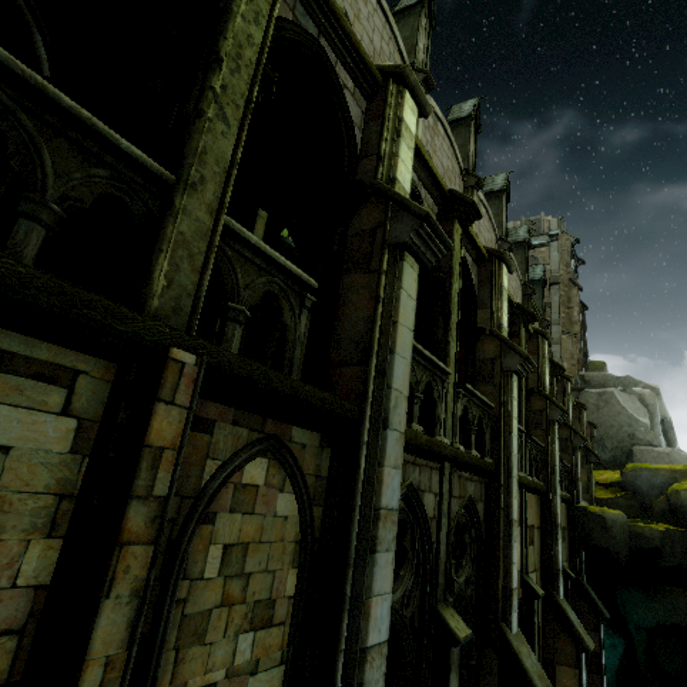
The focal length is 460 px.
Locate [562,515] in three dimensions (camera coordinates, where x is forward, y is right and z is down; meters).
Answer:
(18.20, 8.85, 6.89)

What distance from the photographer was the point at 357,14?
13101mm

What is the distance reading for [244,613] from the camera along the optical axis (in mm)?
4121

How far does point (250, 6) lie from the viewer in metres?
4.52

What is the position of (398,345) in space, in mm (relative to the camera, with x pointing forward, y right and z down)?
(5719, 706, 20)

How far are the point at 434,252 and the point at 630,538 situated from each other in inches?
808

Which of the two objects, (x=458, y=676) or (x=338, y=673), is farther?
(x=458, y=676)

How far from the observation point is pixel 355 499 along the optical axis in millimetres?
5041

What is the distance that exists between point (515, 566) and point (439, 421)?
426cm

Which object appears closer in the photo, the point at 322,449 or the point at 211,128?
the point at 211,128

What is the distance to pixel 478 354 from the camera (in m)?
11.2

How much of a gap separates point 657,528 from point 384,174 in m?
22.4

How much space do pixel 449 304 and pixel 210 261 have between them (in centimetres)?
590

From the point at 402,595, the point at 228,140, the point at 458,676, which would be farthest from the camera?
the point at 458,676

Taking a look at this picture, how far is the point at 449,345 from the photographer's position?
856 cm

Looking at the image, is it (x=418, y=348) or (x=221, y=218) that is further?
(x=418, y=348)

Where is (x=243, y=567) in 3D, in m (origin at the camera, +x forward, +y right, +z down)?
(4.13, -0.87, 1.97)

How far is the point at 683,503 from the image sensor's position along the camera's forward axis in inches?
863

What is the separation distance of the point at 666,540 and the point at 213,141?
25564 millimetres

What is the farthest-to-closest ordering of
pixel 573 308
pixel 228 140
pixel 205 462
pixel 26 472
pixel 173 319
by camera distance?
1. pixel 573 308
2. pixel 228 140
3. pixel 205 462
4. pixel 173 319
5. pixel 26 472

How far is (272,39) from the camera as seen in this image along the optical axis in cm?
533

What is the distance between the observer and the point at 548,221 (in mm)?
41369

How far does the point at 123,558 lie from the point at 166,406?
960 millimetres
